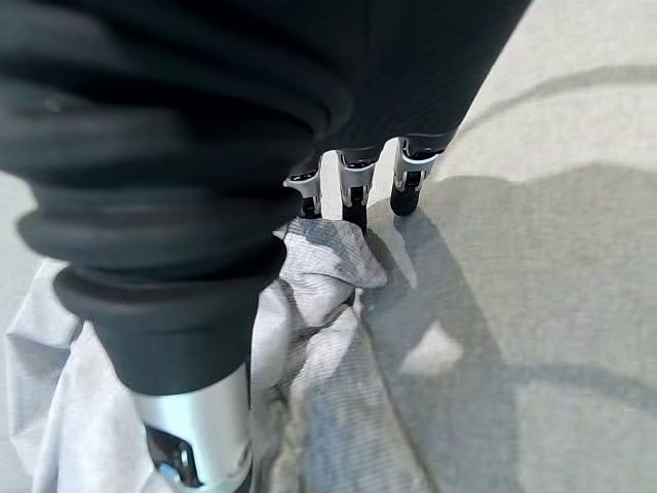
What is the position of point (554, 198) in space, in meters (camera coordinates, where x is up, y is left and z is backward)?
(0.029, -0.110, -0.149)

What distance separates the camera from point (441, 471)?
13.5cm

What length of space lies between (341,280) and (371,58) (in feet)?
0.359

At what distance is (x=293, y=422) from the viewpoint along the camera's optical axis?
0.474 feet

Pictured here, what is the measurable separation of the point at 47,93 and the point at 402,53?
0.190 feet

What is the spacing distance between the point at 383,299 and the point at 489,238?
5.9 cm

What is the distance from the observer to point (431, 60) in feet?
0.217

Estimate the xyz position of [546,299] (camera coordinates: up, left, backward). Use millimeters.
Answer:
(-16, -98, -137)

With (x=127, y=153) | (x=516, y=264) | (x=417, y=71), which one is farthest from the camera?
(x=516, y=264)

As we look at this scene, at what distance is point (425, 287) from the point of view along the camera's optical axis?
0.165m

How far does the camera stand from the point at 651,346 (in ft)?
0.375

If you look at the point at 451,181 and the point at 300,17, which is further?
the point at 451,181

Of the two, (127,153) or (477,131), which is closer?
(127,153)

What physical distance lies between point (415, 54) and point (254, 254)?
0.050m

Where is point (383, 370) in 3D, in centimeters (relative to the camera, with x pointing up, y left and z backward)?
(-5.3, -3.4, -15.8)

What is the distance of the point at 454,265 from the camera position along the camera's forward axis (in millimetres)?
162

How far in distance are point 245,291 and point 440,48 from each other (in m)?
0.060

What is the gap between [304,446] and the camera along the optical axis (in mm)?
140

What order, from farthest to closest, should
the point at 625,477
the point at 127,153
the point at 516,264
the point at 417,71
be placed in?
1. the point at 516,264
2. the point at 625,477
3. the point at 417,71
4. the point at 127,153

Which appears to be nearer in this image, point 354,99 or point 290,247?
point 354,99

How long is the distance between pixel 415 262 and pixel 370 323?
0.132 ft

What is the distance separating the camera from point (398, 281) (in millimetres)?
173

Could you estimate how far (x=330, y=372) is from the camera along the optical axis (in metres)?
0.150
